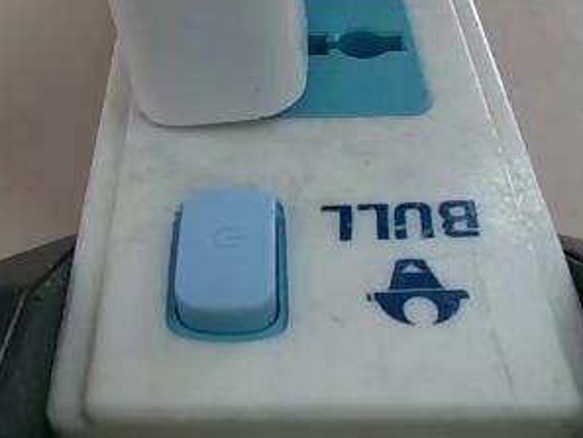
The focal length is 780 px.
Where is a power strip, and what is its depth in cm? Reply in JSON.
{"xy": [421, 370], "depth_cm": 8.1}
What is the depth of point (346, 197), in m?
0.10
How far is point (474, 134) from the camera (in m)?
0.11
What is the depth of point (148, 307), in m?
0.09
